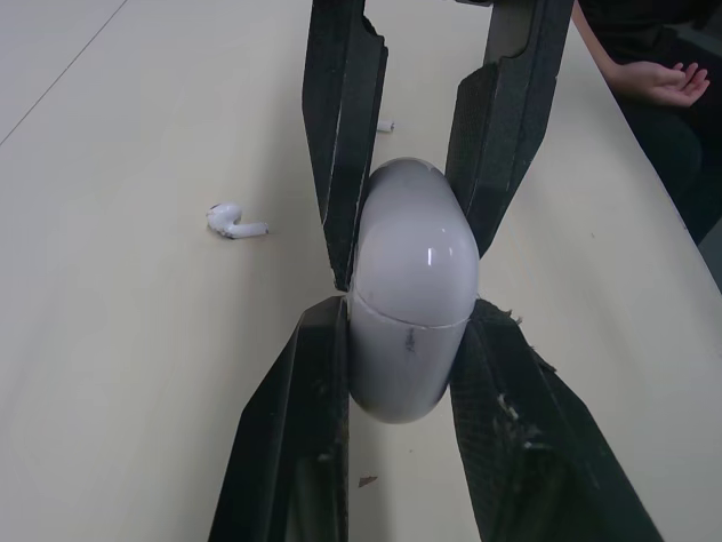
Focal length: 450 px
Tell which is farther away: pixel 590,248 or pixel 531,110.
pixel 590,248
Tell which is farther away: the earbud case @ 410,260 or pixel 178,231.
pixel 178,231
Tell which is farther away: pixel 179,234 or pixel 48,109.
pixel 48,109
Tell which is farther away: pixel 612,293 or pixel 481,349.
pixel 612,293
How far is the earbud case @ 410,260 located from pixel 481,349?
1.7 cm
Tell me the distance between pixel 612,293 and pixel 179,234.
21.7 cm
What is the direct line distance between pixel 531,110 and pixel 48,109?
33.7 cm
